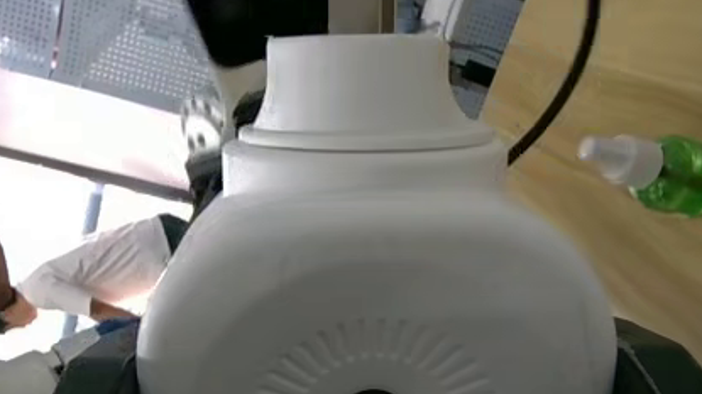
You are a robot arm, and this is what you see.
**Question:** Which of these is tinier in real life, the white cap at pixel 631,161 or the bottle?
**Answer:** The white cap

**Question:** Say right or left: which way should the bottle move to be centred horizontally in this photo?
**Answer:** Left

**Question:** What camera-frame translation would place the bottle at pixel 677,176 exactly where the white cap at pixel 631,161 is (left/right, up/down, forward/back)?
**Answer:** 1.2 inches left, 0.3 inches up and 0.2 inches back

